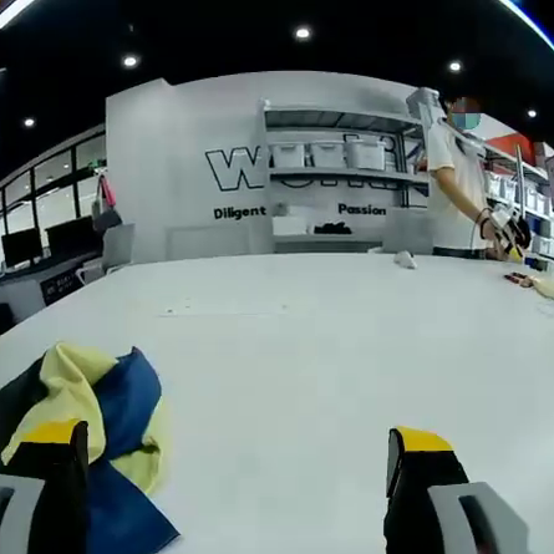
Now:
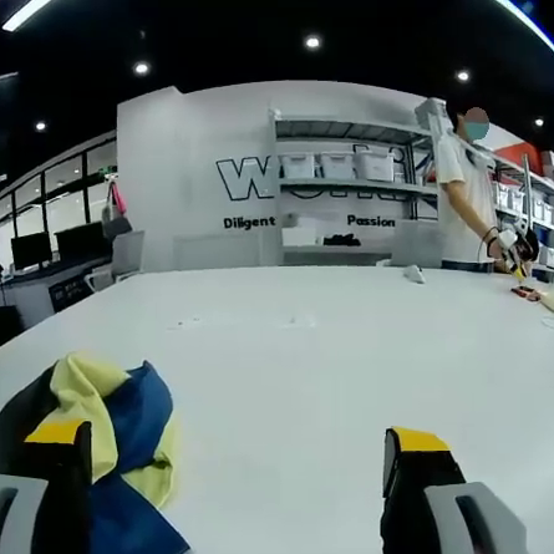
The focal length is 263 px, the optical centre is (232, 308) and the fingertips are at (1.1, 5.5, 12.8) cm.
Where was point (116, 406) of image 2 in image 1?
[104, 391]
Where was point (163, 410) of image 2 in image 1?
[151, 395]
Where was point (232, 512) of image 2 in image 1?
[222, 497]
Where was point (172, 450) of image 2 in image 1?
[160, 435]
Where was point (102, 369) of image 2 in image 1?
[91, 356]
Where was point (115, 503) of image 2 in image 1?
[104, 490]
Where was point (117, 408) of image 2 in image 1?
[105, 394]
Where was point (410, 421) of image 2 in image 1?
[409, 418]
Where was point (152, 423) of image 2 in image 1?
[140, 408]
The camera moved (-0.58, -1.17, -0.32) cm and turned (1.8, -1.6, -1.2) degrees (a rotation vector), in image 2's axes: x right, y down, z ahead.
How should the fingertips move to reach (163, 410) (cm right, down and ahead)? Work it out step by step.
Same point in image 1: (151, 395)
Lens distortion: small
With the camera's turn undone = (151, 395) rotated by (-1.8, 1.6, 1.2) degrees = (156, 402)
Disparity in y = 402 - 410 = -8 px, too small to triangulate
Depth by eye ≈ 26.2 cm
Right of the camera ≈ -7.5 cm
Down from the camera ≈ 11.0 cm
Offset = (right, down, depth) - fingertips = (-7.5, 11.0, 26.2) - (1.1, 5.5, 12.8) = (-8.6, 5.5, 13.4) cm
If I closed now, would that point be between the fingertips? no
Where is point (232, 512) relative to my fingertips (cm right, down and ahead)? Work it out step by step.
Same point in image 1: (222, 497)
Lens distortion: too large to triangulate
Depth by eye ≈ 16.0 cm
Right of the camera ≈ -0.1 cm
Down from the camera ≈ 15.9 cm
Offset = (right, down, depth) - fingertips = (-0.1, 15.9, 16.0) - (1.1, 5.5, 12.8) = (-1.2, 10.4, 3.2) cm
If I closed now, would that point be between the fingertips? no
